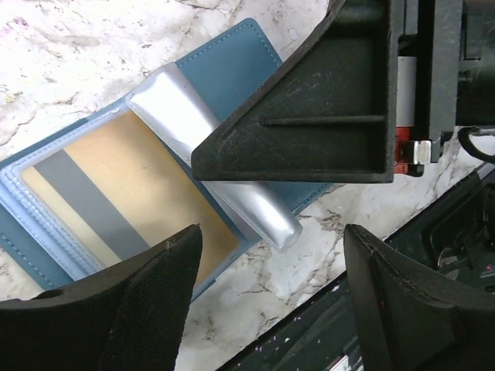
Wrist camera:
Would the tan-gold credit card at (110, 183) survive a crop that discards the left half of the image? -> no
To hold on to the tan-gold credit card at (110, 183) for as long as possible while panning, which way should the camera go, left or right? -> left
